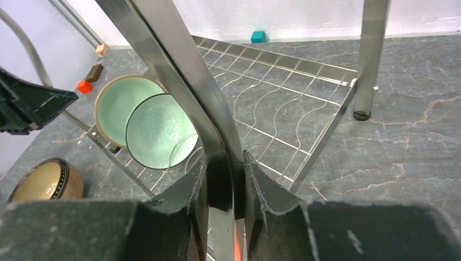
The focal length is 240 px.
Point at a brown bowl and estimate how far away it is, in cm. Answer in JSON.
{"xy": [53, 181], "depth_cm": 40.6}
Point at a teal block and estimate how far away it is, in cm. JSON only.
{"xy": [258, 36], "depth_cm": 51.9}
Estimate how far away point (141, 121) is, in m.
0.350
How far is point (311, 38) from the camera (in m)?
0.481
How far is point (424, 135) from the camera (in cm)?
30.1
